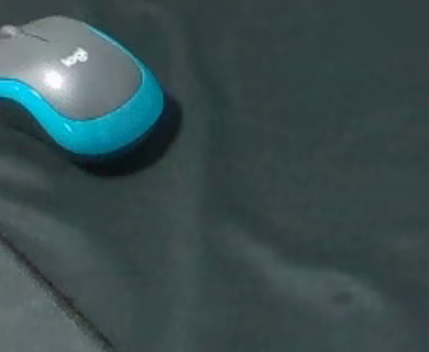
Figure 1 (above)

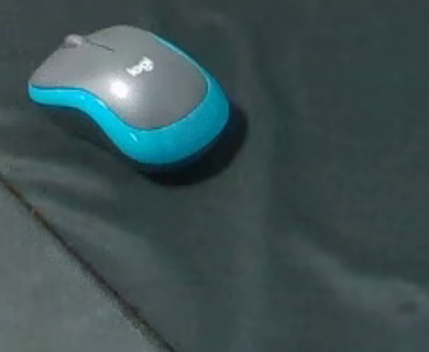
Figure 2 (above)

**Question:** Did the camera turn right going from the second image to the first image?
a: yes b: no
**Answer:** a

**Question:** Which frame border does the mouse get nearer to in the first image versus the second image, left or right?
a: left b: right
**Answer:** a

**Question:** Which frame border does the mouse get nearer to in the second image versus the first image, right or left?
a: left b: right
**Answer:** b

